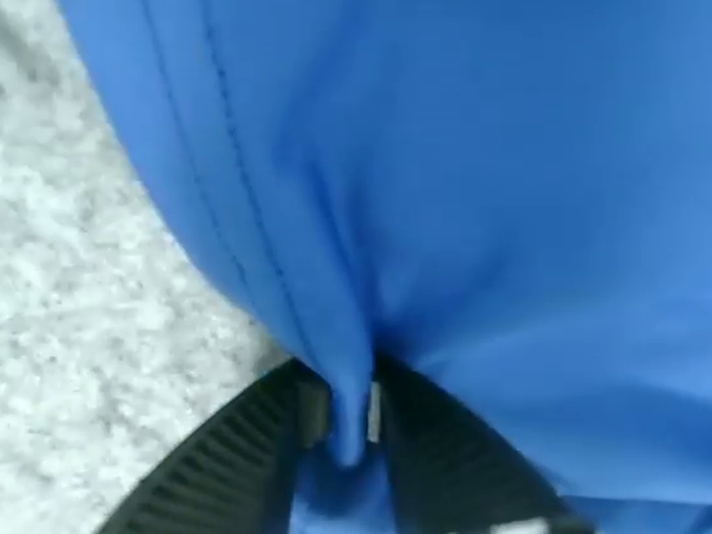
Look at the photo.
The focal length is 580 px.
How far back from the lens is the spot at pixel (698,336)?
A) 7.1cm
B) 4.2cm
C) 12.0cm
D) 2.5cm
Answer:
C
How far back from the lens is the spot at pixel (635,365)?
A) 7.8cm
B) 12.4cm
C) 5.0cm
Answer:
B
How far back from the lens is the spot at pixel (608,248)?
A) 11.3cm
B) 5.4cm
Answer:
A
How far back from the lens is the spot at pixel (63,521)?
A) 2.9cm
B) 4.9cm
C) 14.0cm
D) 8.3cm
Answer:
C
